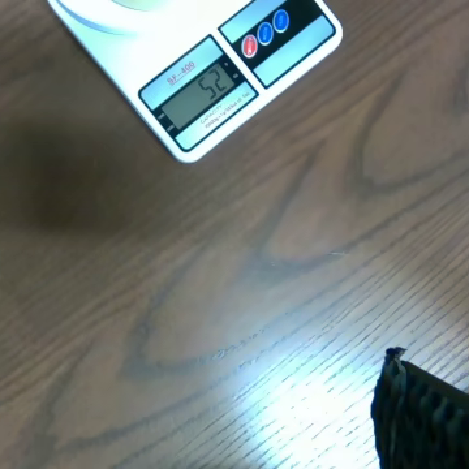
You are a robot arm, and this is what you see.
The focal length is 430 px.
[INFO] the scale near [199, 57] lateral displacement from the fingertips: right 1.5 cm
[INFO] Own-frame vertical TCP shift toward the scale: up
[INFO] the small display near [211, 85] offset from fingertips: right 2.3 cm, up 3.6 cm and forward 24.3 cm
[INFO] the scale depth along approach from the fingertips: 25.1 cm
